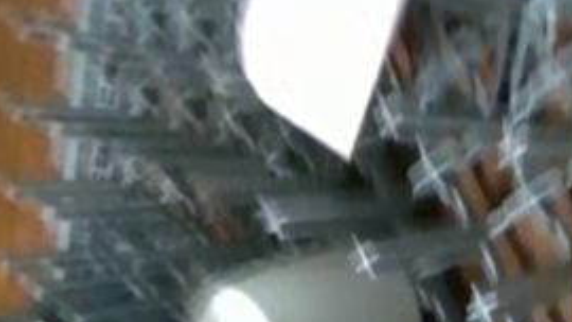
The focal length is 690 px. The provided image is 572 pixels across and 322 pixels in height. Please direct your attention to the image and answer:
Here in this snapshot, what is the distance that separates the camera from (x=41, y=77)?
2.282ft

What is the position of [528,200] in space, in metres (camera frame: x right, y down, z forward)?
(0.106, 0.017, 0.288)

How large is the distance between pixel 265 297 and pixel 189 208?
20.9 cm

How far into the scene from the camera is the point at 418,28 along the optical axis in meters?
0.33

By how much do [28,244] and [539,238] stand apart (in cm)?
55.7

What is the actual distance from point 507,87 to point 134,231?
1.046 ft

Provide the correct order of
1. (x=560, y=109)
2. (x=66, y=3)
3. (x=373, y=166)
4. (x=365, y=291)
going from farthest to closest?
(x=66, y=3), (x=373, y=166), (x=365, y=291), (x=560, y=109)

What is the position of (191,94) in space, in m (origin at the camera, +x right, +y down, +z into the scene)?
(-0.058, -0.043, 0.472)

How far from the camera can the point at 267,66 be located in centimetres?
26.2

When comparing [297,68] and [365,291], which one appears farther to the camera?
[365,291]

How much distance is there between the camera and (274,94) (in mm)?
270

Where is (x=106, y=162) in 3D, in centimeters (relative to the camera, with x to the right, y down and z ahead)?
(-13.4, 0.1, 56.8)

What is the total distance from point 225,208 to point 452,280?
0.17 meters

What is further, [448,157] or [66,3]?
[66,3]

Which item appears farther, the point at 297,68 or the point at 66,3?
the point at 66,3

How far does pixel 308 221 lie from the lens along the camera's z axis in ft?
0.99

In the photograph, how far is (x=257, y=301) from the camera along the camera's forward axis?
0.29 m

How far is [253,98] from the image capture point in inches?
16.71

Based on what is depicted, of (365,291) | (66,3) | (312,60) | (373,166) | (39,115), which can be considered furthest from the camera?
(66,3)

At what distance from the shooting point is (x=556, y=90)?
0.28 m

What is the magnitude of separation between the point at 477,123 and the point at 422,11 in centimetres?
6.0

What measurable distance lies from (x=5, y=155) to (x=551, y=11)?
59.4 centimetres

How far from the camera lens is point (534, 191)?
0.28 metres
